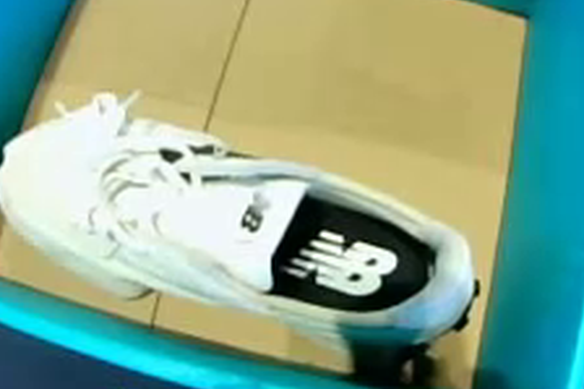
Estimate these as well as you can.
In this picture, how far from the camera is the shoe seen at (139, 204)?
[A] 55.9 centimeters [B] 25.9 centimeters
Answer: [B] 25.9 centimeters
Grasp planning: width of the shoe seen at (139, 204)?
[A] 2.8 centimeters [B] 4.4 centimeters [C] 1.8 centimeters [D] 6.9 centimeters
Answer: [D] 6.9 centimeters
